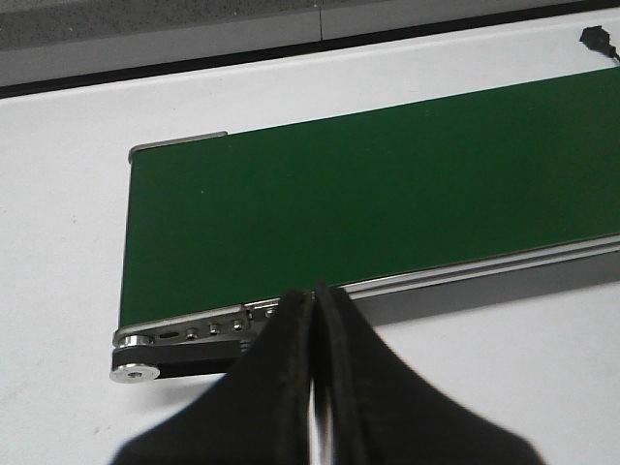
Q1. I'd like the distance from the camera to point (217, 22).
A1. Around 50.8 cm

Q2. Give the depth of point (545, 404) relative to the camera.
A2. Around 31.4 cm

Q3. Is point (416, 236) more distant from the camera than 80 cm?
A3. No

Q4. Is distance camera to point (558, 274) smaller than 60 cm?
A4. Yes

Q5. How far apart are point (23, 370) and point (553, 294) in real space, point to point?
A5. Around 39.1 cm

Q6. I'm trying to tell which is farther from the camera, point (86, 15) or point (553, 294).
A6. Point (86, 15)

